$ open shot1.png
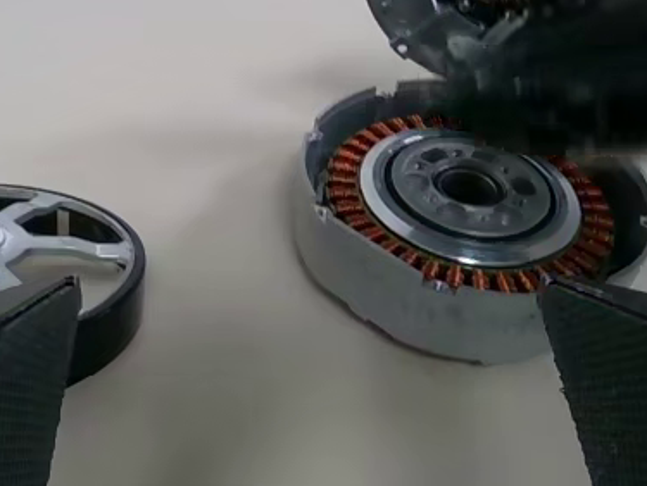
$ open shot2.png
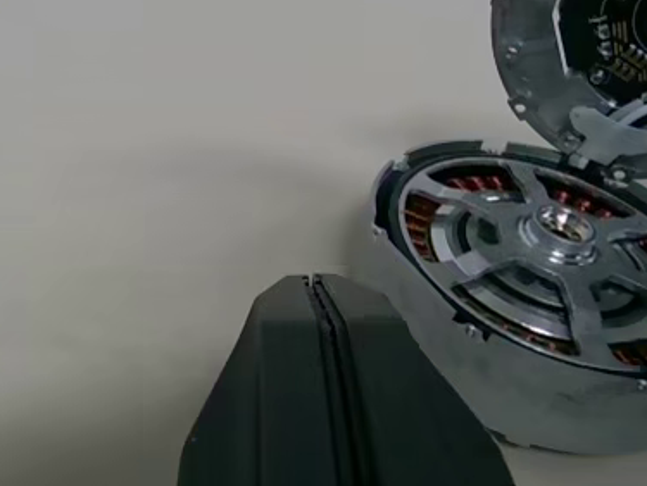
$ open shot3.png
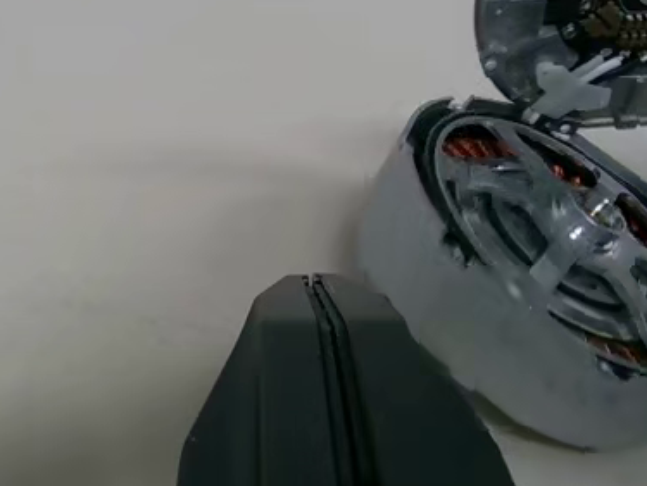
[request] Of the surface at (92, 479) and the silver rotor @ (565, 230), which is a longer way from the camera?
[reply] the silver rotor @ (565, 230)
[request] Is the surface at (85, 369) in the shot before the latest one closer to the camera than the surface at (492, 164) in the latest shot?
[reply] yep
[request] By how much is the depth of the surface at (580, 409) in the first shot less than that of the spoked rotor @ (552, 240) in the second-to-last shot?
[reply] 3.1 inches
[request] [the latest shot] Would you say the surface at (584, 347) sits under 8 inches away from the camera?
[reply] yep
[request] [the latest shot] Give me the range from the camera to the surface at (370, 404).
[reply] around 2.6 inches
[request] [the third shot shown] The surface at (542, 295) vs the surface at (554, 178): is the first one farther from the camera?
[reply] nope
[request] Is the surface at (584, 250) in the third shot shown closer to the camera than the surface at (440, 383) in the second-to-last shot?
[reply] nope
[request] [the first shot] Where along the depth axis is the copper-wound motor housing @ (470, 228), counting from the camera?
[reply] around 7.0 inches
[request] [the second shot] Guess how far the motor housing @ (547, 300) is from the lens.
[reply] around 6.3 inches
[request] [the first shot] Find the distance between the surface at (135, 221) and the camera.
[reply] around 7.7 inches
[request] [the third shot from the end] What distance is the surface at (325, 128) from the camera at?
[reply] around 7.8 inches
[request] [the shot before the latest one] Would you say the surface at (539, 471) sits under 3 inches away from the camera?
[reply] nope
